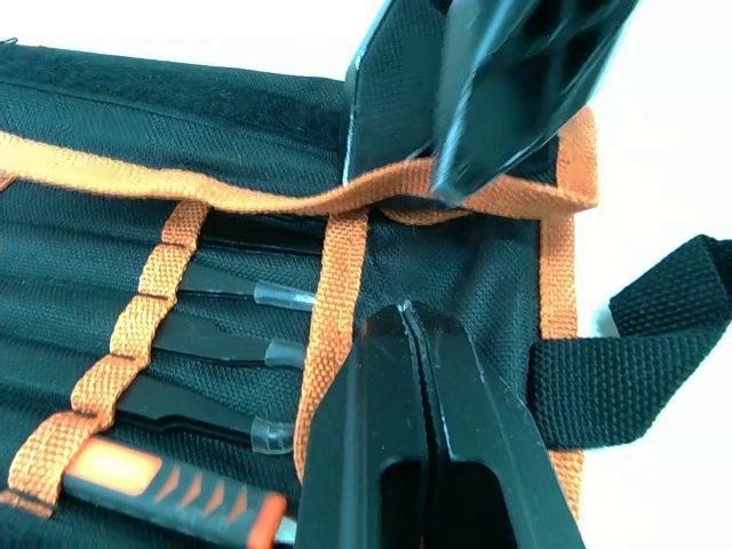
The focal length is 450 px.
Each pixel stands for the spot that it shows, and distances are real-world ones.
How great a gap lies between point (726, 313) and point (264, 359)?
0.10 m

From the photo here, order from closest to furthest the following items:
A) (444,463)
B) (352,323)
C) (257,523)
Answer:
(444,463) → (257,523) → (352,323)

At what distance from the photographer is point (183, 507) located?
81 millimetres

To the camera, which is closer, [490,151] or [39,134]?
[490,151]

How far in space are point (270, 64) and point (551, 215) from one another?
0.11 metres

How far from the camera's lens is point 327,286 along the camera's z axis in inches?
4.12

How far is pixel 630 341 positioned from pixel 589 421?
1.8cm

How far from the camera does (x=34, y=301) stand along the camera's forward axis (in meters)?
0.11

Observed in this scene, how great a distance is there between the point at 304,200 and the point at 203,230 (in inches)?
1.19

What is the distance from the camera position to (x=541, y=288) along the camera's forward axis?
10.3 centimetres

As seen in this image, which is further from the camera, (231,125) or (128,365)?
(231,125)

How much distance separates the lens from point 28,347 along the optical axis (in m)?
0.11

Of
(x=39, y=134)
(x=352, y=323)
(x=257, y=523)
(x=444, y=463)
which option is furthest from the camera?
(x=39, y=134)

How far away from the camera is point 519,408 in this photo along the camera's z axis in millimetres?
64

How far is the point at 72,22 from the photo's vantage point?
0.597 ft

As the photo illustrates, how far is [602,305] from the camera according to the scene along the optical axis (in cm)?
10.5

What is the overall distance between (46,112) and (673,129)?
0.586ft

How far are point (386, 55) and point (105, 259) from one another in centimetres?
8.6

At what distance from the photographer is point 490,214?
0.11 metres

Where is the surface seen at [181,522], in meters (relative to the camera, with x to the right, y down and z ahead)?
(-0.033, 0.044, 0.079)

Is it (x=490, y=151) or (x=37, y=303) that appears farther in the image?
(x=37, y=303)

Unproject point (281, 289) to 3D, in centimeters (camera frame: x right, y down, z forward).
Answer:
(-2.0, 0.4, 10.6)

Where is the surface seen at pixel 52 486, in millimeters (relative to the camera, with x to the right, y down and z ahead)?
(-59, 40, 83)
